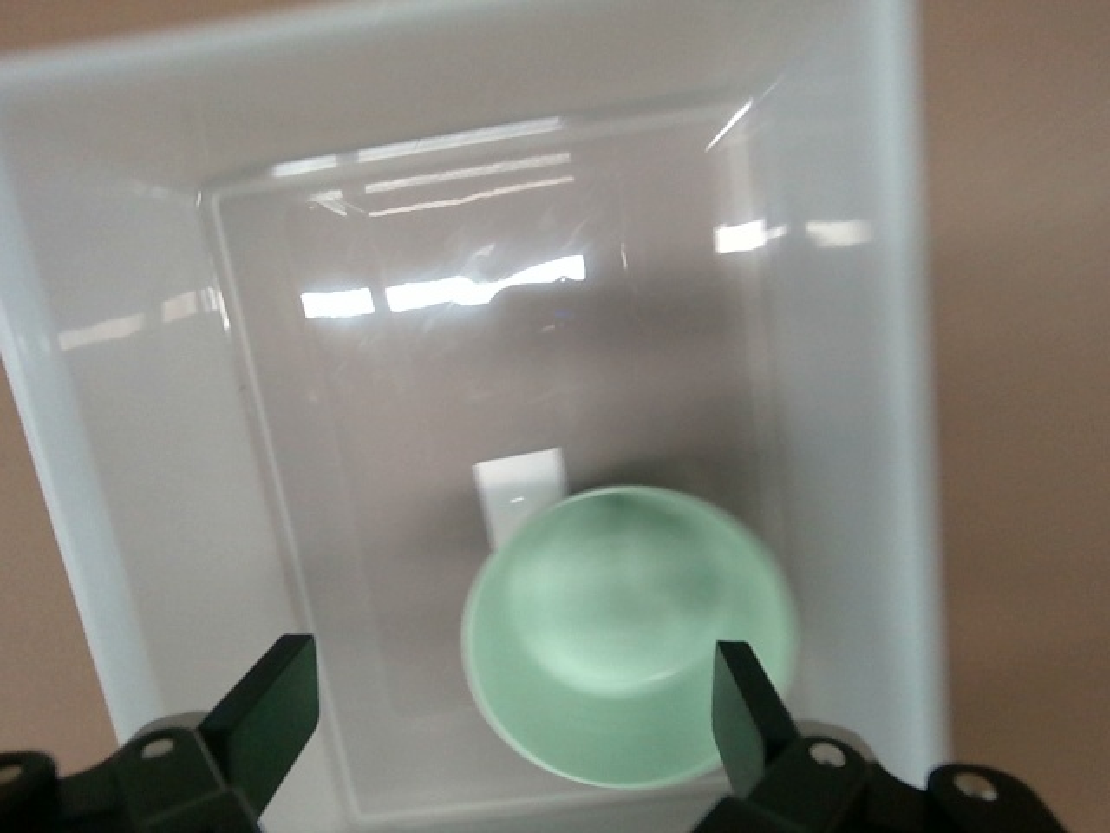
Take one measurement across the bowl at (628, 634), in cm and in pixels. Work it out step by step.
Real size ≈ 12.1 cm
Opposite edges: (520, 753), (736, 520)
Apparent size = √((736 - 520)² + (753 - 520)²) = 318 px
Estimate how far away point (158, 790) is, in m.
0.094
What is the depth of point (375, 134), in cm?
24.8
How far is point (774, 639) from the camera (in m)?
0.251
